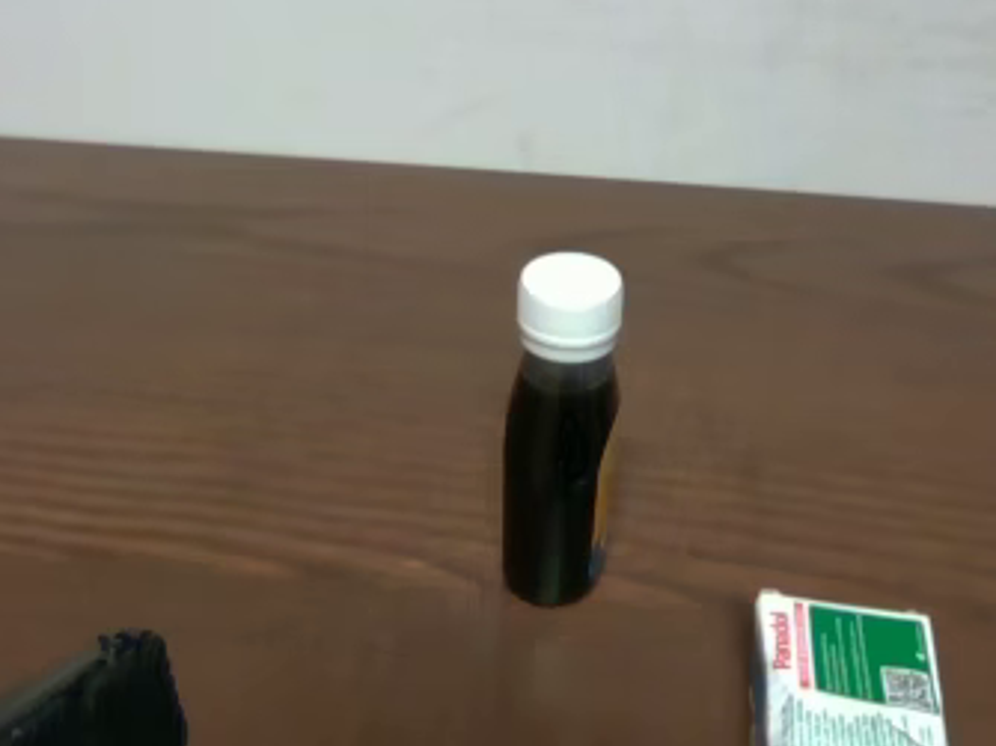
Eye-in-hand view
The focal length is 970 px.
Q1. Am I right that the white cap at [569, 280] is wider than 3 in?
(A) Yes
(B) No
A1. B

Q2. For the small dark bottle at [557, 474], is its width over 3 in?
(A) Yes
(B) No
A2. B

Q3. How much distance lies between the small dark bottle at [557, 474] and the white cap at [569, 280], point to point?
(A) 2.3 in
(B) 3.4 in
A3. A

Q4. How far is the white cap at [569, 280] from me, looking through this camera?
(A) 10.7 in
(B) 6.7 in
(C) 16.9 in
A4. A

